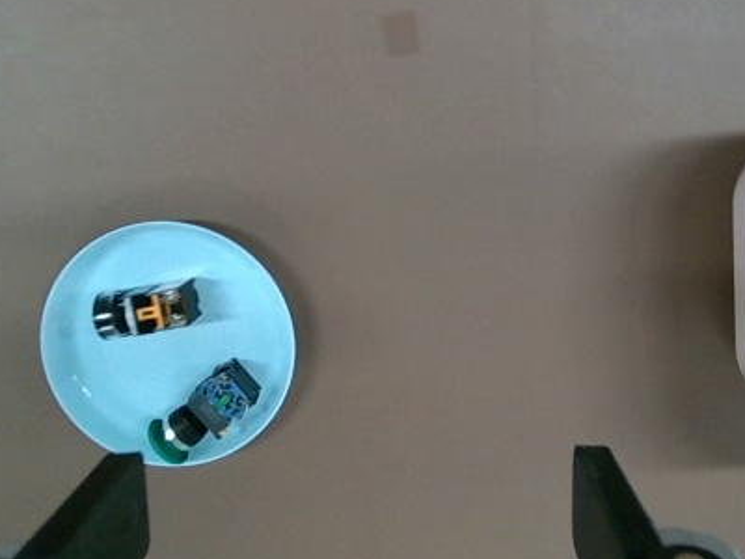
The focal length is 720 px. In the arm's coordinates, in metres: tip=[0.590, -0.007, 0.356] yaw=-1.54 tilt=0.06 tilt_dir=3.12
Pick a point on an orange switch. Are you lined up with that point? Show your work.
Orange switch: at (148, 310)
Spot straight below the gripper: (397, 198)
Error right in the picture ≈ -0.175 m
Error up in the picture ≈ -0.070 m
Picture right, in the arm's axes = (cos(yaw), sin(yaw)) = (cos(-1.54), sin(-1.54)) = (0.031, -1.000)
Picture up, in the arm's axes = (-sin(yaw), cos(yaw)) = (1.000, 0.031)
Move = error right × picture right + error up × picture up = -0.175 × (0.031, -1.000) + (-0.070) × (1.000, 0.031) = (-0.075, 0.173) m
New position = tip + move = (0.590, -0.007) + (-0.075, 0.173) = (0.515, 0.166) m
Length of the move = √((-0.075)² + 0.173²) = 0.189 m
Lined up (within 0.02 m)? 0.189 ≥ 0.02, so no
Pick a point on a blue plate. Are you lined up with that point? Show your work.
Blue plate: at (256, 302)
Spot straight below the gripper: (397, 198)
Error right in the picture ≈ -0.106 m
Error up in the picture ≈ -0.075 m
Picture right, in the arm's axes = (cos(yaw), sin(yaw)) = (cos(-1.54), sin(-1.54)) = (0.031, -1.000)
Picture up, in the arm's axes = (-sin(yaw), cos(yaw)) = (1.000, 0.031)
Move = error right × picture right + error up × picture up = -0.106 × (0.031, -1.000) + (-0.075) × (1.000, 0.031) = (-0.078, 0.104) m
New position = tip + move = (0.590, -0.007) + (-0.078, 0.104) = (0.512, 0.097) m
Length of the move = √((-0.078)² + 0.104²) = 0.130 m
Lined up (within 0.02 m)? 0.130 ≥ 0.02, so no
